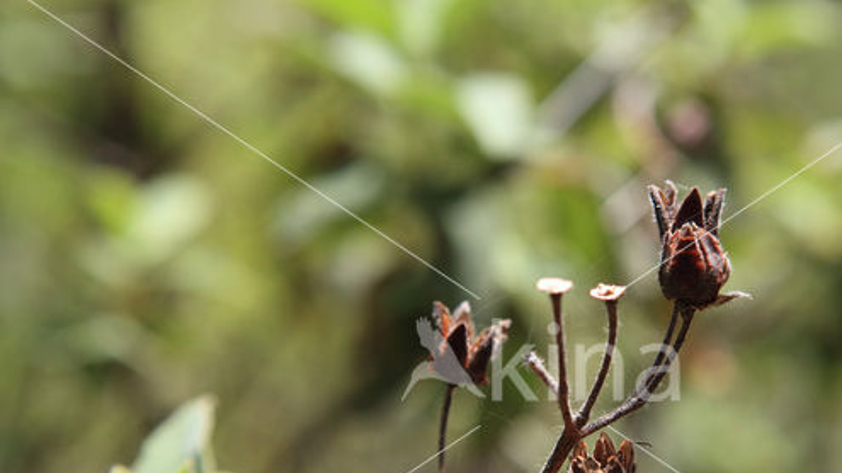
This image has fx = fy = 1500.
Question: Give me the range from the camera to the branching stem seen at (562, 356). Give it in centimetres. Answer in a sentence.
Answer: From the lens, the branching stem seen at (562, 356) is about 13.1 centimetres away.

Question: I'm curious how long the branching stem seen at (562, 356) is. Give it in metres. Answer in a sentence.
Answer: The actual length of the branching stem seen at (562, 356) is close to 0.012 metres.

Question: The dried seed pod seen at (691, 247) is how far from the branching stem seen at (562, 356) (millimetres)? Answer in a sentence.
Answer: distance from the branching stem seen at (562, 356) to the dried seed pod seen at (691, 247) is roughly 15 millimetres

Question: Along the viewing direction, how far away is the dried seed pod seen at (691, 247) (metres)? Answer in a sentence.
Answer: The camera sees the dried seed pod seen at (691, 247) at a depth of 0.129 metres.

